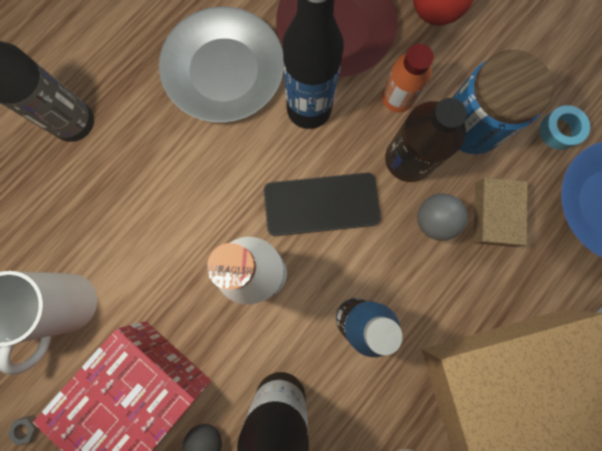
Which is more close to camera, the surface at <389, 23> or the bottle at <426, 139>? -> The bottle at <426, 139>.
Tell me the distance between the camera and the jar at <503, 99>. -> 402 mm.
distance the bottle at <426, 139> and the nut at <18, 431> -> 560 mm.
